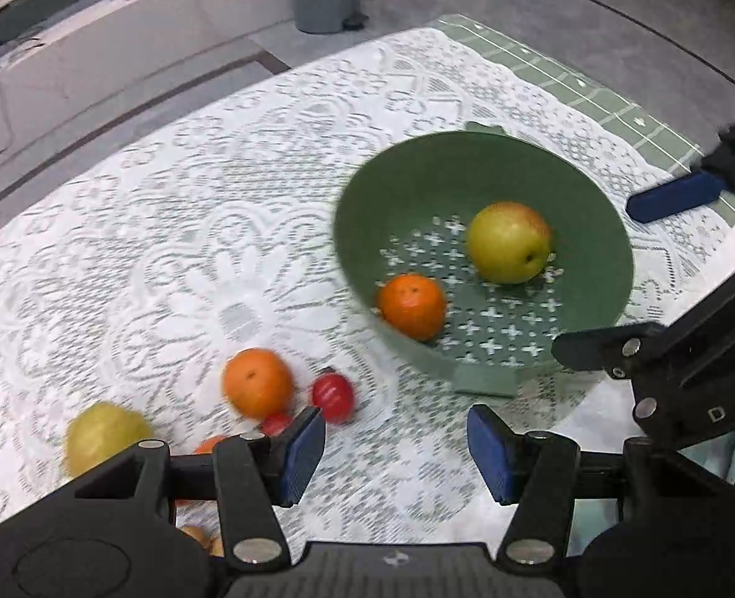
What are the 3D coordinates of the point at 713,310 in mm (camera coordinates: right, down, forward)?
(105, 3, 113)

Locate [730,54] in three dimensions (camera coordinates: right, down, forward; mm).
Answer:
(1842, -1284, 1587)

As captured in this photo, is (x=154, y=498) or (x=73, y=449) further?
(x=73, y=449)

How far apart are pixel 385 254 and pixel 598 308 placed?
0.17 metres

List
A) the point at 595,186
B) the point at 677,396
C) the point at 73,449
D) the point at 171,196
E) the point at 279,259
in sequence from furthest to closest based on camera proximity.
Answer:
the point at 171,196 → the point at 279,259 → the point at 595,186 → the point at 73,449 → the point at 677,396

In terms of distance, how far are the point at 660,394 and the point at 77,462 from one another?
30.2 cm

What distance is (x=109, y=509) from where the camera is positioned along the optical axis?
2.55 inches

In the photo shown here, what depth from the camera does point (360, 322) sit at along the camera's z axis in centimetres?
34.4

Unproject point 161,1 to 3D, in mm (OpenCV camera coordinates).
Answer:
(-725, -1018, 1242)

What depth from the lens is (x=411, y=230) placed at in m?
0.38

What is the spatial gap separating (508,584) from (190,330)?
0.33 meters

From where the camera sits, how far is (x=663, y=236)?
37.3 centimetres

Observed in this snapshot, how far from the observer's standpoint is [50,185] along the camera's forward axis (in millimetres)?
1156

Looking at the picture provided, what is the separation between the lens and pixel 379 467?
0.28m

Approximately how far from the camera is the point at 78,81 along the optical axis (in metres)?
1.25

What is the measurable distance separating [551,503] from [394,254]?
0.31m

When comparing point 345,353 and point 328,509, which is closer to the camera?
point 328,509

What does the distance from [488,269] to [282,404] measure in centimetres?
17.1

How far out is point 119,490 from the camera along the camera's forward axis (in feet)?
0.27

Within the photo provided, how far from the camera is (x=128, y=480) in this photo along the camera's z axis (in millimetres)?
84

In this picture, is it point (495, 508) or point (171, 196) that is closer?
point (495, 508)

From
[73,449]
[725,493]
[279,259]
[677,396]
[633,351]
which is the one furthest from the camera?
[279,259]

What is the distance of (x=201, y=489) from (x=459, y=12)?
196.1 centimetres
